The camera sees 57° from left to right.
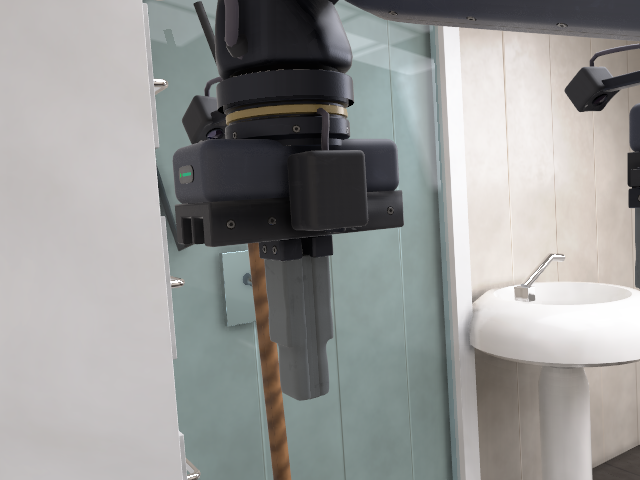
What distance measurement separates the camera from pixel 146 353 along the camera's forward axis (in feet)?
3.390

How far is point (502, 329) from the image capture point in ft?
6.646

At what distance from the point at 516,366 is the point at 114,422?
1903 mm

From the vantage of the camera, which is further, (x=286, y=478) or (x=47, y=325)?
(x=286, y=478)

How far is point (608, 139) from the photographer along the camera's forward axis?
9.189ft

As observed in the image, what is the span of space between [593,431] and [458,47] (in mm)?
1908

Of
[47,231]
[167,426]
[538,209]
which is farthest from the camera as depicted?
[538,209]

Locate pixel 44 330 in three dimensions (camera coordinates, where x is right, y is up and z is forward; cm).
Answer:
(-44.2, -14.5, 94.4)

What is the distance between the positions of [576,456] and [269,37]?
2.306 meters

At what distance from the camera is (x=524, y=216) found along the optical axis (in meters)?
2.488

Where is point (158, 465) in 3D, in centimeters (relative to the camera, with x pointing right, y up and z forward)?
(-28.8, -40.2, 105.0)

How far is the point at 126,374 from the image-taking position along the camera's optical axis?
1016 millimetres

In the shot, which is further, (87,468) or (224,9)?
(87,468)

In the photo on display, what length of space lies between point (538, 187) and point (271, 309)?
243.7cm

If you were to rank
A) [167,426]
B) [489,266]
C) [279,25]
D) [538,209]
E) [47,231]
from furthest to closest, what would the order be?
[538,209]
[489,266]
[167,426]
[47,231]
[279,25]

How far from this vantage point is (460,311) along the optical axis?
2.178m

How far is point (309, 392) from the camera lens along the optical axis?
0.995ft

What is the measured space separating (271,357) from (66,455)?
1.234 ft

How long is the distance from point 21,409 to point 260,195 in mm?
844

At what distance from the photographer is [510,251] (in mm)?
2445

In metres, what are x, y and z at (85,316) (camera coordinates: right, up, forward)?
(-0.389, -0.127, 0.977)

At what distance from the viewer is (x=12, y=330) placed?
3.017 feet
